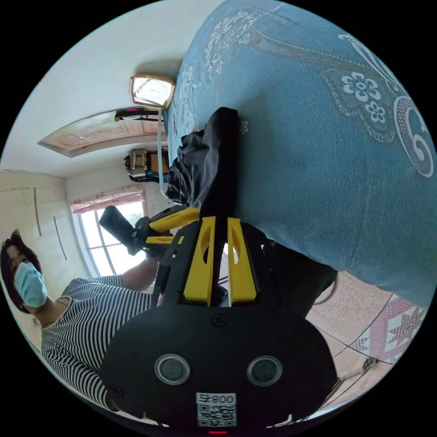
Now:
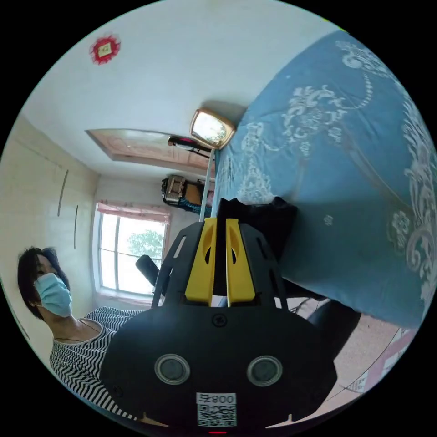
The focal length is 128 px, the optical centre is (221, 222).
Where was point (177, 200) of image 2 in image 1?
[144, 174]
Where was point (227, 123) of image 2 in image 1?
[166, 79]
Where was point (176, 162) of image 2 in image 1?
[132, 136]
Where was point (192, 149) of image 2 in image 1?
[140, 116]
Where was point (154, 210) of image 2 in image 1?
[126, 192]
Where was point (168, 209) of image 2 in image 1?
[139, 186]
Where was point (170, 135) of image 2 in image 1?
[115, 110]
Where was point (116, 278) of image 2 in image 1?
[113, 271]
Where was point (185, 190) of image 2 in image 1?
[149, 161]
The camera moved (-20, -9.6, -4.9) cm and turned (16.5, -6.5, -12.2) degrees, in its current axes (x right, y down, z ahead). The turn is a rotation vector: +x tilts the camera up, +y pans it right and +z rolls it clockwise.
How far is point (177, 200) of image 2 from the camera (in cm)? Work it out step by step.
In image 1: (144, 174)
Lens distortion: too large to triangulate
Depth ≈ 298.8 cm
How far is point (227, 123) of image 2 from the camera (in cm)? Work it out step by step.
In image 1: (166, 79)
Lens distortion: too large to triangulate
Depth ≈ 100.5 cm
